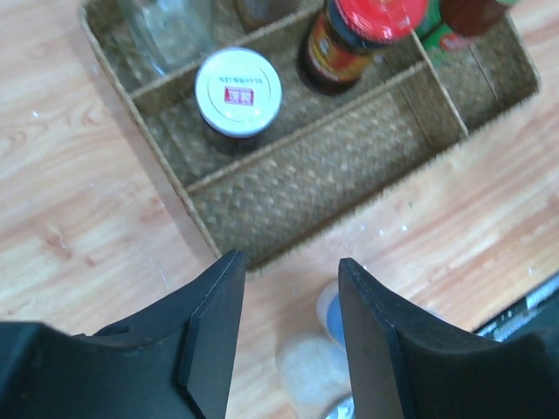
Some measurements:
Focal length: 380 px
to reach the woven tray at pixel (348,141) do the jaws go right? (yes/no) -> yes
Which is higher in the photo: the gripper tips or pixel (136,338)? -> the gripper tips
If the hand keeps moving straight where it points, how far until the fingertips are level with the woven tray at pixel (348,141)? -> approximately 22.3 centimeters
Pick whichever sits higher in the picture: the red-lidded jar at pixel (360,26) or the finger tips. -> the red-lidded jar at pixel (360,26)
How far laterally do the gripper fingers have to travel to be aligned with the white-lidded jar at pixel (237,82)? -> left 4.1 centimeters
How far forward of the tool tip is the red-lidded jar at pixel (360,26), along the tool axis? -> approximately 17.3 centimeters
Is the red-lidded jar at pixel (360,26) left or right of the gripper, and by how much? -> right 4.3 centimeters
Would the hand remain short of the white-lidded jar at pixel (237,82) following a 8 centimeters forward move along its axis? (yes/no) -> yes
